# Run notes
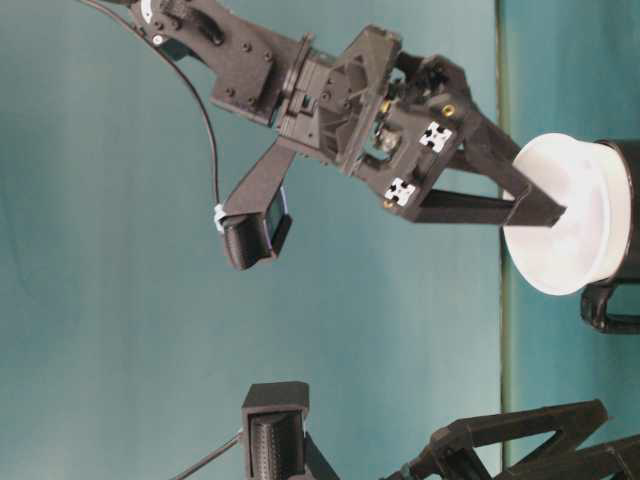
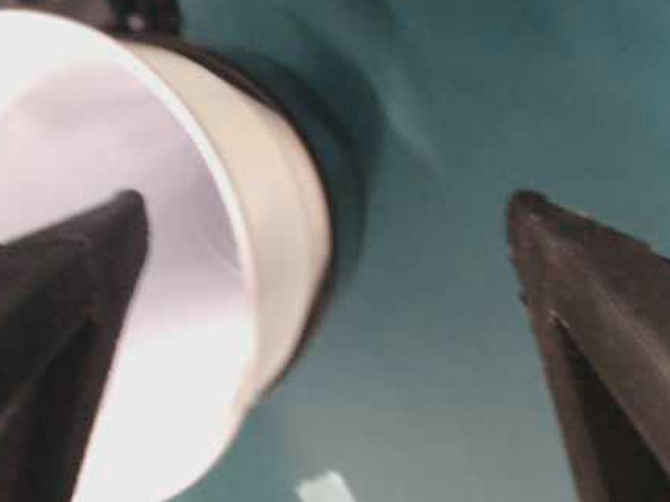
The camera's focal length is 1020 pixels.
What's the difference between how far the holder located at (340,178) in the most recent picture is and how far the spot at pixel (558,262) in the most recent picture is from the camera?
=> roughly 8.6cm
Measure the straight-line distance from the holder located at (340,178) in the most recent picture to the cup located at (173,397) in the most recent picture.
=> roughly 5.7cm
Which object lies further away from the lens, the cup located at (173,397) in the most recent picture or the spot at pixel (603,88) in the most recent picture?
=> the spot at pixel (603,88) in the most recent picture
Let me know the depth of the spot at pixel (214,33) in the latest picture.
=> roughly 24.1cm
